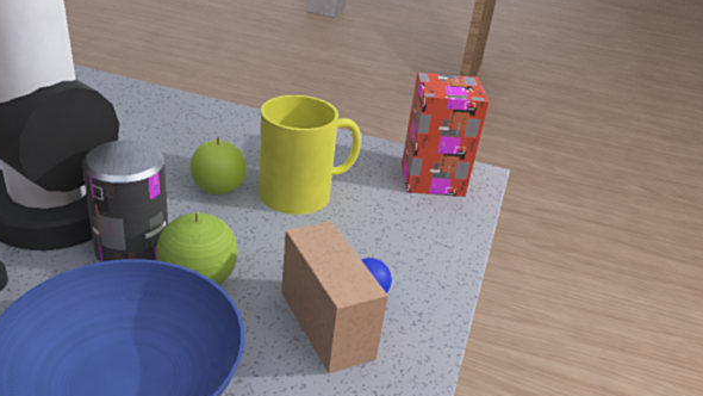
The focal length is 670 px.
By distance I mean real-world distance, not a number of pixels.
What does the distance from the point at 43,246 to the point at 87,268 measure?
114 mm

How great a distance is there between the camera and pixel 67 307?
1.870 ft

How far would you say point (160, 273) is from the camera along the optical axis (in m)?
0.596

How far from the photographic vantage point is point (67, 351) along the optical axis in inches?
21.81

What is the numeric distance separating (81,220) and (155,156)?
4.35 inches

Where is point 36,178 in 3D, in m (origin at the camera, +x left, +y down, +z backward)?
(0.293, -0.018, -0.620)

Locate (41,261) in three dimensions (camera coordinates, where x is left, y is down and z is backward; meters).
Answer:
(0.307, 0.063, -0.656)

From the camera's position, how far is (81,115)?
63.2cm

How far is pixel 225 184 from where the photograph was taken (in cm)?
76.0

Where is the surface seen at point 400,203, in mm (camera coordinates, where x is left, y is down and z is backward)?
(-59, 7, -815)

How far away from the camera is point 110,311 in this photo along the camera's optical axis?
58.6 centimetres

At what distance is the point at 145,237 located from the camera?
642mm

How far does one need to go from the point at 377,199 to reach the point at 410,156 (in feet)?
0.221

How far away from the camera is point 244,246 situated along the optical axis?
2.336ft

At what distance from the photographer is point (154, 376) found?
1.795 feet

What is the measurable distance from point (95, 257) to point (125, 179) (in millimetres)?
118
